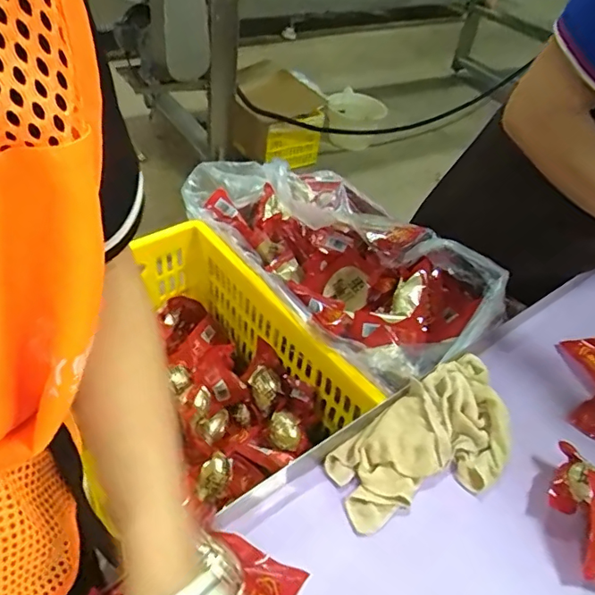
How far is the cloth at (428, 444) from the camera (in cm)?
53.9
